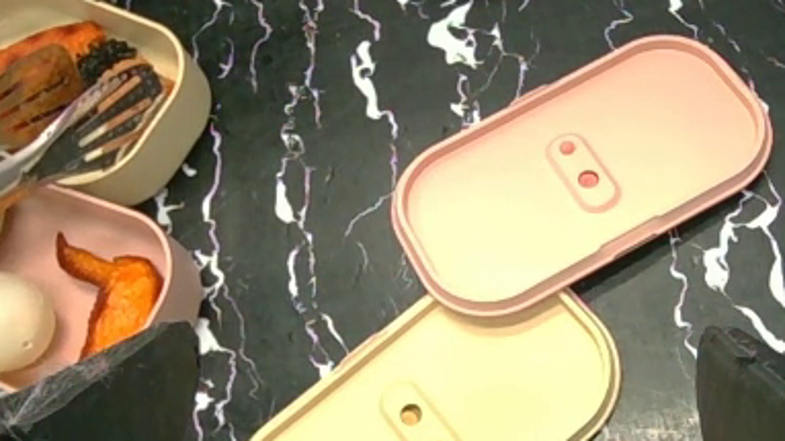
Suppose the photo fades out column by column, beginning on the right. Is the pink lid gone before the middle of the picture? Yes.
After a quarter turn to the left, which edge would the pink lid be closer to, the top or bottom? Top.
